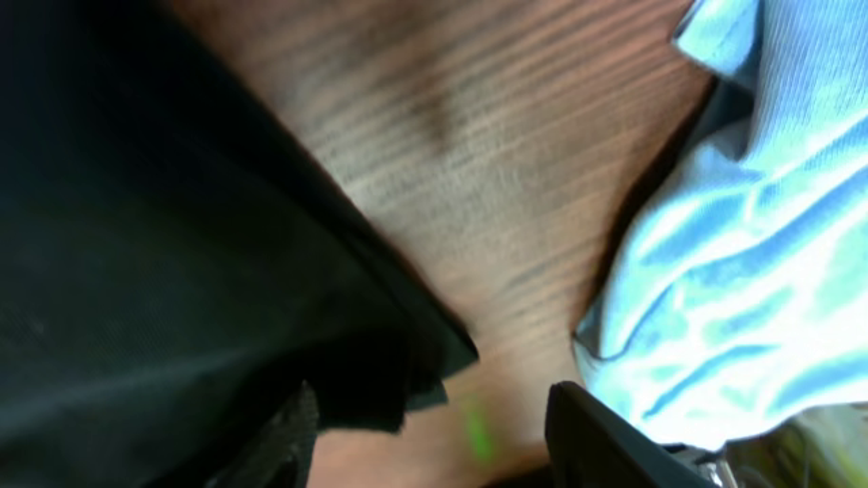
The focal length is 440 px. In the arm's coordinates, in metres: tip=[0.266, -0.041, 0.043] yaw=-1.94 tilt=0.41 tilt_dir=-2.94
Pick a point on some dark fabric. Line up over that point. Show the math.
Dark fabric: pixel (206, 286)
Going straight down, the gripper lands at: (392, 245)
Gap right in the image ≈ -0.051 m
Gap up in the image ≈ 0.002 m
Image right, in the arm's axes = (cos(yaw), sin(yaw)) = (cos(-1.94), sin(-1.94)) = (-0.361, -0.933)
Image up, in the arm's axes = (-sin(yaw), cos(yaw)) = (0.933, -0.361)
Move = gap right × image right + gap up × image up = -0.051 × (-0.361, -0.933) + 0.002 × (0.933, -0.361) = (0.020, 0.047) m
Target = tip + move = (0.266, -0.041) + (0.020, 0.047) = (0.286, 0.006) m
Distance to move = √(0.020² + 0.047²) = 0.051 m
Lined up before the move (within 0.02 m)? 0.051 ≥ 0.02, so no
